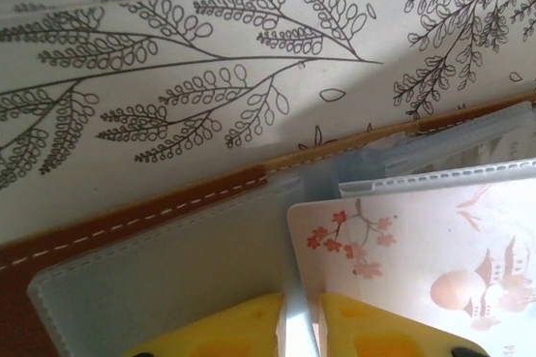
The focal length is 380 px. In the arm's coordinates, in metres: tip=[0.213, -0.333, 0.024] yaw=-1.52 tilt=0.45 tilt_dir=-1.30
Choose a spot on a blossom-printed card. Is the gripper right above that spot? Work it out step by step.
Blossom-printed card: pixel (418, 259)
Going straight down, the gripper lands at: (301, 307)
Gap right in the picture ≈ 0.022 m
Gap up in the picture ≈ 0.017 m
Picture right, in the arm's axes = (cos(yaw), sin(yaw)) = (cos(-1.52), sin(-1.52)) = (0.051, -0.999)
Picture up, in the arm's axes = (-sin(yaw), cos(yaw)) = (0.999, 0.051)
Move = gap right × picture right + gap up × picture up = 0.022 × (0.051, -0.999) + 0.017 × (0.999, 0.051) = (0.018, -0.021) m
Goal = tip + move = (0.213, -0.333) + (0.018, -0.021) = (0.231, -0.354) m
Length of the move = √(0.018² + (-0.021)²) = 0.028 m
Lined up (within 0.02 m)? 0.028 ≥ 0.02, so no
